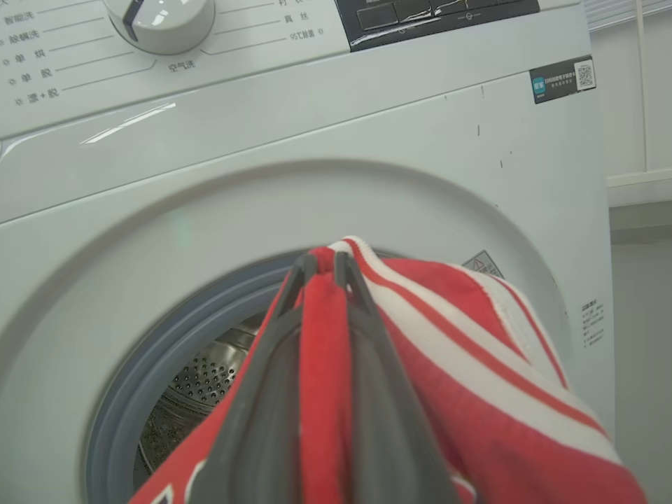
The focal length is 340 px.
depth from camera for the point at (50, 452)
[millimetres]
226
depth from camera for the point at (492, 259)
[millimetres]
291
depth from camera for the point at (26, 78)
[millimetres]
173
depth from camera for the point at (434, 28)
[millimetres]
226
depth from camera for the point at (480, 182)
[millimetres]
250
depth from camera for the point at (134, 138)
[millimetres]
190
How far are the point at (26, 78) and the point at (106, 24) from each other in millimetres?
52
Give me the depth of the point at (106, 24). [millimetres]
180
